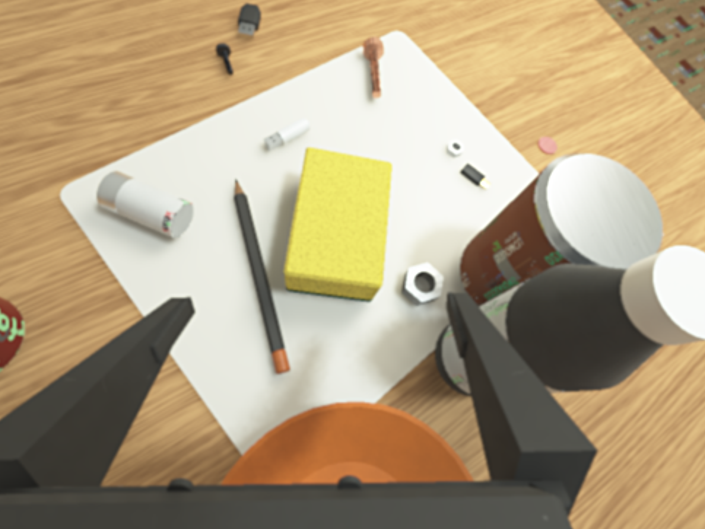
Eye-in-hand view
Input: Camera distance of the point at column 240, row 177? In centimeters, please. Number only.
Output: 29.5
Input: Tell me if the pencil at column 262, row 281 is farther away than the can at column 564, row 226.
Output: yes
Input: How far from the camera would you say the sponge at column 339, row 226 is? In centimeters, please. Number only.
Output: 24.8
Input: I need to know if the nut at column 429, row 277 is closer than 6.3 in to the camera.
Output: no
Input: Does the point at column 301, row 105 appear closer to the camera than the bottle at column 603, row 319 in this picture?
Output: no
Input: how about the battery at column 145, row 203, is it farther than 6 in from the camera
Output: yes
